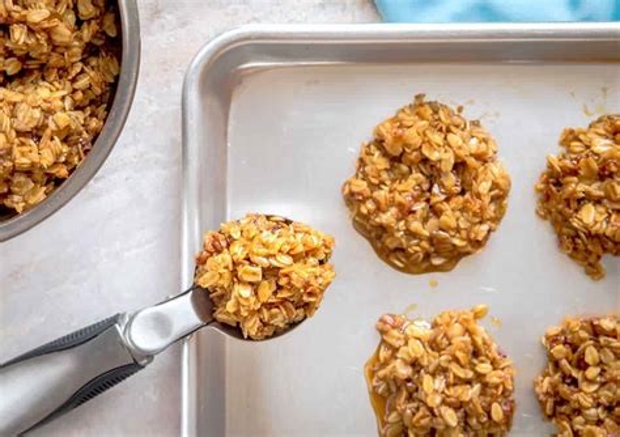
**Question:** what's the real distance the oatmeal cookie dough mound at <428, 189> to the scoop of oatmeal dough at <264, 272>
**Answer:** around 9.7cm

**Question:** Edge to edge, how wide is the oatmeal cookie dough mound at <428, 189>?
**Answer:** around 7.4cm

**Question:** The scoop of oatmeal dough at <264, 272>: how wide?
**Answer:** around 5.5cm

